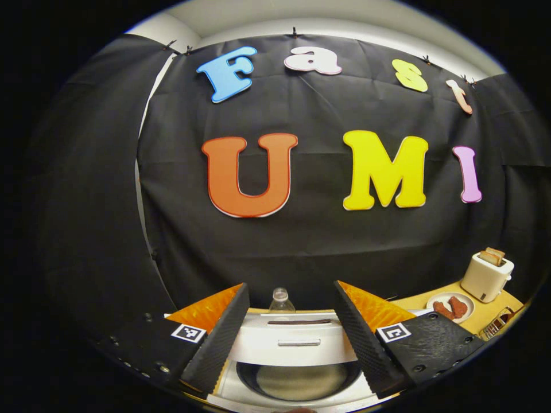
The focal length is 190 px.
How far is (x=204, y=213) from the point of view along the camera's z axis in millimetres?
612

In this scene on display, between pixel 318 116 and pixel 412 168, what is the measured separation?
404mm

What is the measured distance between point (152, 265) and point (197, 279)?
0.669 ft

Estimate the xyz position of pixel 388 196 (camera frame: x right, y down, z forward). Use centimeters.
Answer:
(39.3, -4.2, 55.3)

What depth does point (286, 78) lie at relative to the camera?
53.3 cm

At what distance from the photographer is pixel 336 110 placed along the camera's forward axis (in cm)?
53.4

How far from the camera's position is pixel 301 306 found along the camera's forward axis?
2.072 ft

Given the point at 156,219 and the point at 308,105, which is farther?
the point at 156,219

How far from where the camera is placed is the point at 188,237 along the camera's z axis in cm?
61.9

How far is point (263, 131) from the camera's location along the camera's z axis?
1.873ft

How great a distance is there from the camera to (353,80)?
19.74 inches

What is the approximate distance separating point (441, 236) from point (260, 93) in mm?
992

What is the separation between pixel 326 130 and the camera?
0.549 m

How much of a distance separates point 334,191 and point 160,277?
794 millimetres

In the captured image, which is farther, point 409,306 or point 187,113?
point 187,113

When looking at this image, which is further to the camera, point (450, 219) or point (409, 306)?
point (450, 219)

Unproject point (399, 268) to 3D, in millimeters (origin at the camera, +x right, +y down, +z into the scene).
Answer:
(490, 287, 576)

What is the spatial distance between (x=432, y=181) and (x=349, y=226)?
0.416 m

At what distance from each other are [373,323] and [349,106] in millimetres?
690

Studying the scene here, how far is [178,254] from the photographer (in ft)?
2.094

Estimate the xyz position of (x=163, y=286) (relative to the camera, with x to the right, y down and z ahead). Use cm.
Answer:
(-49.6, 38.0, 61.5)
